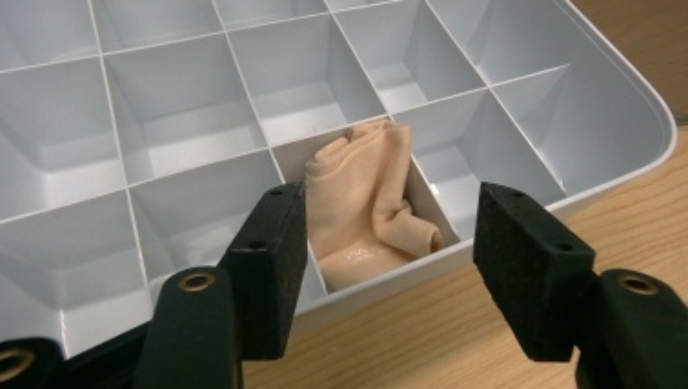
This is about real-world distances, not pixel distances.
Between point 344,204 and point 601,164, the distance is 15 centimeters.
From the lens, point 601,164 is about 22 centimeters away.
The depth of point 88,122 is 23 centimeters.
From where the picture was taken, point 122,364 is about 6 centimeters away.
